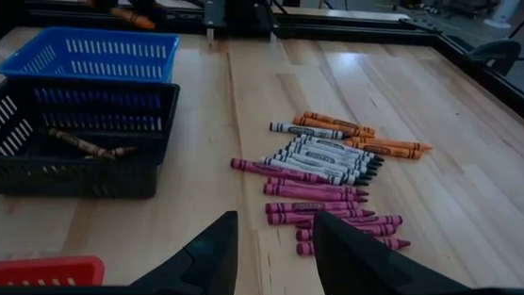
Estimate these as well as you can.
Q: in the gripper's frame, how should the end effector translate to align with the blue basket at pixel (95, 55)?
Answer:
19.3 cm to the left, 5.7 cm up
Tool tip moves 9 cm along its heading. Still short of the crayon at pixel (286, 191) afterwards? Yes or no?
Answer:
yes
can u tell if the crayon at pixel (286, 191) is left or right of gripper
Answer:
right
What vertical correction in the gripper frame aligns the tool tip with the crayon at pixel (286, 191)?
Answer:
5.4 cm down
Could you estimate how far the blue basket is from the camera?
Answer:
approximately 36.8 cm
